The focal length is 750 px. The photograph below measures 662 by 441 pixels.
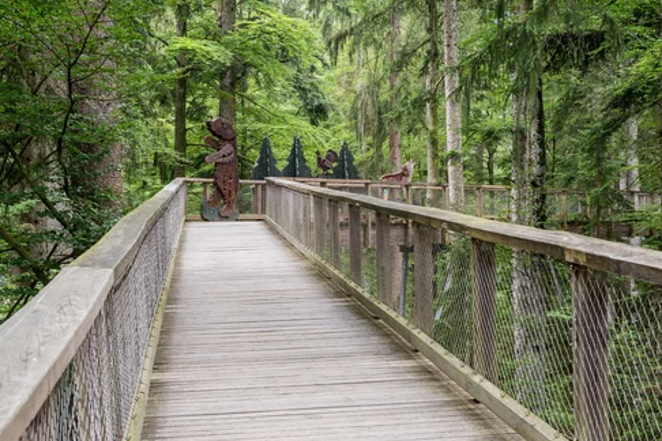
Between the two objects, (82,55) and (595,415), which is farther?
(82,55)

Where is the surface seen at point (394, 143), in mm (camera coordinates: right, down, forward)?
(2422, -2943, 28556)

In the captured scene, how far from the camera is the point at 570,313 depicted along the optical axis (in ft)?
14.0

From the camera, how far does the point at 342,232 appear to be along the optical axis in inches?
394

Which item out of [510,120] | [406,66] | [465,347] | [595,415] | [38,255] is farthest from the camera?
[406,66]

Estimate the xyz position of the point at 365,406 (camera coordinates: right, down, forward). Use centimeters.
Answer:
(22, 115, 463)

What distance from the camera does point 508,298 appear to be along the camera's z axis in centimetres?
524

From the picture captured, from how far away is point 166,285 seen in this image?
8.92 m

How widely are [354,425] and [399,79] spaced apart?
63.4 ft

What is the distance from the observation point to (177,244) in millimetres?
13398

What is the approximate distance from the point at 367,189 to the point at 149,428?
13.8m

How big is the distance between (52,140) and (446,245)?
5378 millimetres

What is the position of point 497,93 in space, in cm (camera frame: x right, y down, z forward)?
(336, -256, 1504)

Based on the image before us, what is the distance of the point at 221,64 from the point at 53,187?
1253 centimetres

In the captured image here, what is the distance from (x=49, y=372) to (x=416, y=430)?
2.89 meters

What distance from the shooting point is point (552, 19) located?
9.67 metres

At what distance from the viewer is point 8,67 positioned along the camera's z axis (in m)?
9.20

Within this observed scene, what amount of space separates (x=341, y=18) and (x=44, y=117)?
19197mm

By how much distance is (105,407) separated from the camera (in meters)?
2.99

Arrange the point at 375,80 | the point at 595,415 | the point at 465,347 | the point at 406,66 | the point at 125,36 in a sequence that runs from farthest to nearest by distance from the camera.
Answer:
the point at 375,80 > the point at 406,66 > the point at 125,36 > the point at 465,347 > the point at 595,415

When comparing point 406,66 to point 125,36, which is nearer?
point 125,36

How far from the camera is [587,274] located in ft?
11.7

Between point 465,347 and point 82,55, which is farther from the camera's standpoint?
point 82,55
